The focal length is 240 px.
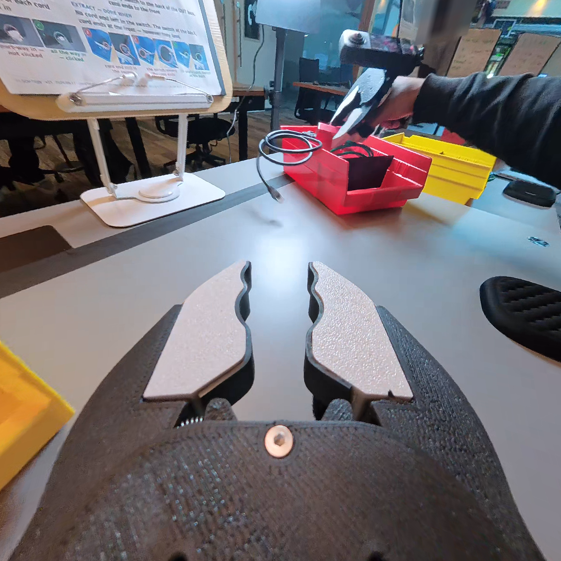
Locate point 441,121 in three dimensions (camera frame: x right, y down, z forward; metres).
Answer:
(0.276, -0.274, 0.404)

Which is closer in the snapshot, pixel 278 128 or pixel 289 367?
pixel 289 367

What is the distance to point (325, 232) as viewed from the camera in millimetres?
426

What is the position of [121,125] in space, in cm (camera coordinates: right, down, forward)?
(-226.6, -220.8, 335.2)

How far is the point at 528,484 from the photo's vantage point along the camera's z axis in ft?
0.589

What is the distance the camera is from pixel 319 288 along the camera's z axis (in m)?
0.103

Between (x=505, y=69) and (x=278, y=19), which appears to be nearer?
(x=278, y=19)

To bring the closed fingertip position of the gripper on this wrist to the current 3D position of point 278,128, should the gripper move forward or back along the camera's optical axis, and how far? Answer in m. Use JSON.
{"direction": "forward", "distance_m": 0.617}

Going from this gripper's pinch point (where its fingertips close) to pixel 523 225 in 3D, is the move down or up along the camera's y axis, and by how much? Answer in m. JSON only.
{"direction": "up", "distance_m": 0.113}

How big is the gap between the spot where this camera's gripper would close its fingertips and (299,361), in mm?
131

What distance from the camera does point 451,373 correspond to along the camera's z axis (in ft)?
0.795

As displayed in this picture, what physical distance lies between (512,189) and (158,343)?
3.461ft

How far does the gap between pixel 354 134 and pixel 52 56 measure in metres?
0.450

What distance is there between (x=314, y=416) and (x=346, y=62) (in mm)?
489

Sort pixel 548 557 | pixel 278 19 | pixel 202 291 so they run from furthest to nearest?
1. pixel 278 19
2. pixel 548 557
3. pixel 202 291

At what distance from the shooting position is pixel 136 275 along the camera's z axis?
0.302m

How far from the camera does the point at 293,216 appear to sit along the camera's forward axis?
458 mm

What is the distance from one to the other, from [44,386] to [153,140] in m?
3.859

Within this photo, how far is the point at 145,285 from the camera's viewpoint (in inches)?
11.52

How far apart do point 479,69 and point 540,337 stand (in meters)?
2.457

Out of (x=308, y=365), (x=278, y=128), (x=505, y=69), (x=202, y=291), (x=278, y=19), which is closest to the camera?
(x=308, y=365)

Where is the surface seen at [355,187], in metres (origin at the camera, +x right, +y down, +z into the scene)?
(0.173, -0.215, 0.543)

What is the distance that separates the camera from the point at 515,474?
0.184 metres

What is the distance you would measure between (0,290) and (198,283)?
0.703 feet

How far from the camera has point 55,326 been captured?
239mm

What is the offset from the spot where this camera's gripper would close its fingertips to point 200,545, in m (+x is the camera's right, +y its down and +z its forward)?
(-0.012, 0.051, -0.107)

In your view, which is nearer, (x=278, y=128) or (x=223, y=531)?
(x=223, y=531)
